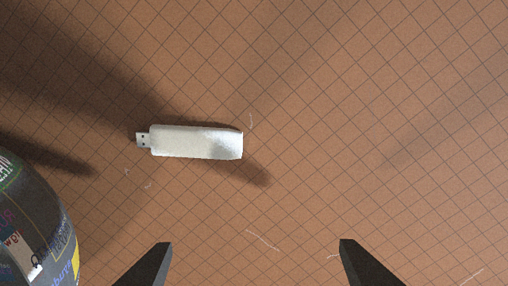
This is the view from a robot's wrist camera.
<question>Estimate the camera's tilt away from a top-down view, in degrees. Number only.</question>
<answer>22</answer>
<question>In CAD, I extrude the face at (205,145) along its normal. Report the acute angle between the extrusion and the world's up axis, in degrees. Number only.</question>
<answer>0</answer>
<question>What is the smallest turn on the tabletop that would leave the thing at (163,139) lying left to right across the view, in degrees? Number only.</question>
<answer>2</answer>
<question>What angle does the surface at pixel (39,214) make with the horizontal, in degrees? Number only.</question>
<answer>79</answer>
